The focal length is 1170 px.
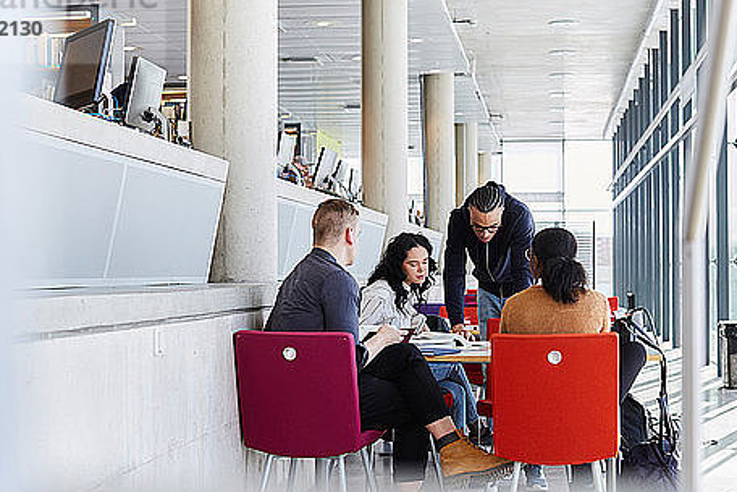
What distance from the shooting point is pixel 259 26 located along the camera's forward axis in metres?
5.28

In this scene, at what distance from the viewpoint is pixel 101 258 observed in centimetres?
374

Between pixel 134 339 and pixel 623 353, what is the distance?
1816mm

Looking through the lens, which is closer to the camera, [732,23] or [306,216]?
[732,23]

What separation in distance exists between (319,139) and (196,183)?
18.8m

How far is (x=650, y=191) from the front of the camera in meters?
16.2

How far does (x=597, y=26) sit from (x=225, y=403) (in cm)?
1117

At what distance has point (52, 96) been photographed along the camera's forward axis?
513 cm

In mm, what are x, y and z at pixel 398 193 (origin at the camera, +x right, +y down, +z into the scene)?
(283, -495, 11071)

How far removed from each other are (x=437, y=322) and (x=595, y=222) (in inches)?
778

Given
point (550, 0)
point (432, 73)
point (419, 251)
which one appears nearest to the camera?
point (419, 251)

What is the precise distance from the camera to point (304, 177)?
10891mm

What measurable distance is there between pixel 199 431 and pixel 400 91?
7.55m

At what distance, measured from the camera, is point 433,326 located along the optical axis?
21.7 ft

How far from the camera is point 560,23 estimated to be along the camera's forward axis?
1410cm

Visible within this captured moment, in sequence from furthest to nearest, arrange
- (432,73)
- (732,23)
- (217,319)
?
1. (432,73)
2. (217,319)
3. (732,23)

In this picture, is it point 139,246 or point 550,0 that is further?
point 550,0

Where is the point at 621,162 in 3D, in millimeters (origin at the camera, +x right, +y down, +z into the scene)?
(4813, -1585, 22200)

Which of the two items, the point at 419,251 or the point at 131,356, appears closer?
the point at 131,356

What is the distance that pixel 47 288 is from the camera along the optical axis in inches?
125

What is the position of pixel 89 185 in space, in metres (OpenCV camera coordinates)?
(-0.83, -0.18, 3.52)

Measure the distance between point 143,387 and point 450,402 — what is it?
2.27 metres

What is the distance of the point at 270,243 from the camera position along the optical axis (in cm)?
526
